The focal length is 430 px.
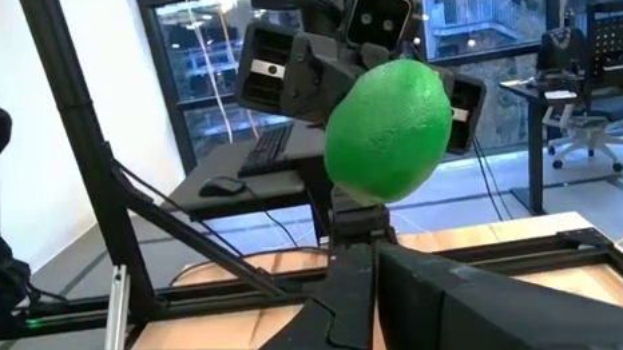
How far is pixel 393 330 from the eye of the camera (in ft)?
0.253

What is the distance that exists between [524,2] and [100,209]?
11.466ft

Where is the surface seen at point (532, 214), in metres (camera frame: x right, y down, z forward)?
(1.395, 0.249, 2.634)

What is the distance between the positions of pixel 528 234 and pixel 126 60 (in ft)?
10.990

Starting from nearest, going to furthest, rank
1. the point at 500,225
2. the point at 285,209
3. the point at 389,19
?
the point at 389,19
the point at 500,225
the point at 285,209

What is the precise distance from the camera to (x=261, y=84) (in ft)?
1.042

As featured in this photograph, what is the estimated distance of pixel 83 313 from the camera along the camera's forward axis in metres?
0.738

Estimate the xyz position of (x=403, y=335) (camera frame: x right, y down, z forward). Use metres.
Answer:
(0.015, 0.027, 0.070)

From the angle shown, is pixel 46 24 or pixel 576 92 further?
pixel 576 92

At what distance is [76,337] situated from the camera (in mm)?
745

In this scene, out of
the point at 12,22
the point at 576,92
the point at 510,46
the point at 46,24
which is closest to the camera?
the point at 46,24

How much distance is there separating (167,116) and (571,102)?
2989mm

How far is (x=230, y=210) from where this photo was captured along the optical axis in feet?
3.367

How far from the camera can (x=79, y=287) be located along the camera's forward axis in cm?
271.1

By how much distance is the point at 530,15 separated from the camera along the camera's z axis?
10.619 ft

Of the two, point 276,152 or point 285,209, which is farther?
point 276,152

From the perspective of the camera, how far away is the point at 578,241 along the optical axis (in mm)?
658

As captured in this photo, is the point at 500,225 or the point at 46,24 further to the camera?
the point at 500,225

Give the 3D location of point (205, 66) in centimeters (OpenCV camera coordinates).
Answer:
(-86.4, -89.0, 359.6)

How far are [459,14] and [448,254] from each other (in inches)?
120.65

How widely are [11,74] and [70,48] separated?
9.097ft

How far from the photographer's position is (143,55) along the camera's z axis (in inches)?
138.28

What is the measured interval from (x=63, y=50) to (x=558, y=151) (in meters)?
3.481
